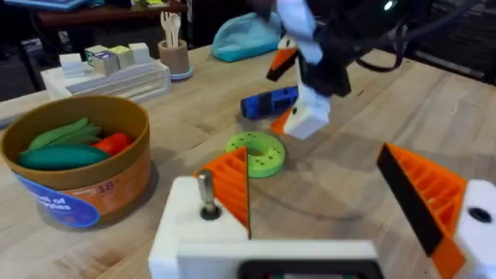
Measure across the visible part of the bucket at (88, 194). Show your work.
True size ≈ 15.2 cm
Edge pixels: (73, 98), (78, 227)
Size in the image = sqrt((78 - 73)^2 + (227 - 98)^2) = 129 px
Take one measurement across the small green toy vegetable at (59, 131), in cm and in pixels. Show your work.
True size ≈ 7.0 cm
Edge pixels: (29, 146), (87, 118)
Size in the image = sqrt((87 - 29)^2 + (146 - 118)^2) = 64 px
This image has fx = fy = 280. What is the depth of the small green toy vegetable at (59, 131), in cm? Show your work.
Distance from the camera = focal length * true size / size in the image = 280 * 7.0 / 64 = 30.6 cm
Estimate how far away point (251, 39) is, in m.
0.73
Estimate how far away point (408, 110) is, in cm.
59.3
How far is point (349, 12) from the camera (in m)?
0.30
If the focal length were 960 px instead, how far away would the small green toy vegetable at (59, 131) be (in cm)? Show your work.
Distance from the camera = focal length * true size / size in the image = 960 * 7.0 / 64 = 105.0 cm
